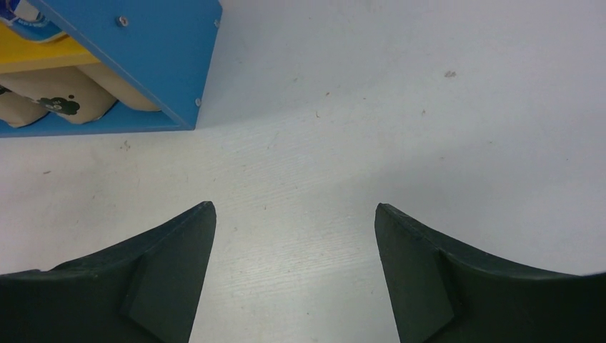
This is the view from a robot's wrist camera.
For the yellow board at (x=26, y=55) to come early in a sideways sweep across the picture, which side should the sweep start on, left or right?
left
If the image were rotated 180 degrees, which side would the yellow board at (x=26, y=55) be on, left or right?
right
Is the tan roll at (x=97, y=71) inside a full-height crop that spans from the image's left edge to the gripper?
yes
